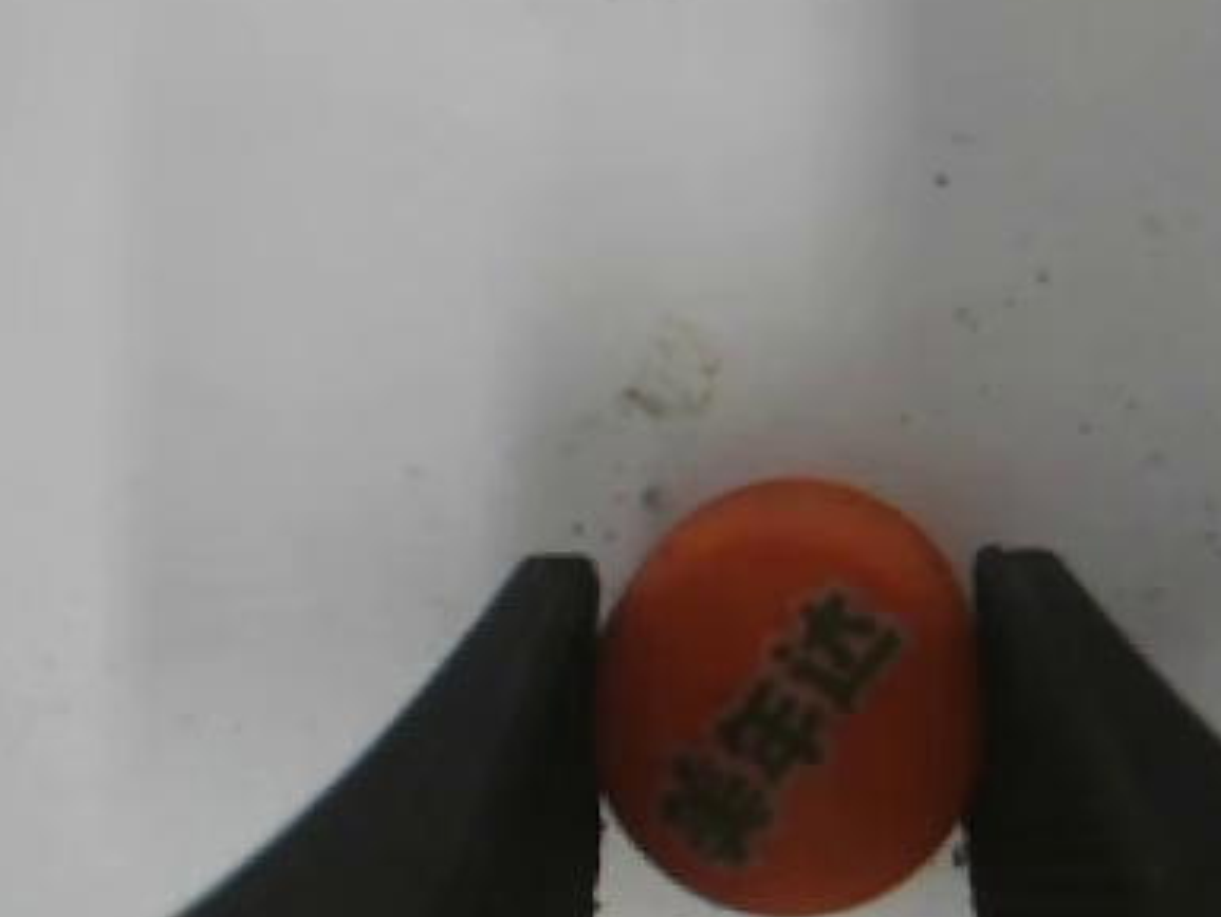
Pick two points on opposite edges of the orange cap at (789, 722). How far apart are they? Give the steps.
Physical size: about 3.0 cm
Opposite edges: (789, 480), (789, 915)
Size in pixels = 915 - 480 = 435 px
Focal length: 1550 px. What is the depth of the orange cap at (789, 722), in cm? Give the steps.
Distance from the camera = focal length * physical size / size in pixels = 1550 * 3.0 / 435 = 10.7 cm
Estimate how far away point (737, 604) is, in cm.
10.8
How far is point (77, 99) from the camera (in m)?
0.123
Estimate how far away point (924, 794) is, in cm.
10.8
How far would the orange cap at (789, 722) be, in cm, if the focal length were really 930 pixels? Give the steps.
Distance from the camera = focal length * physical size / size in pixels = 930 * 3.0 / 435 = 6.4 cm
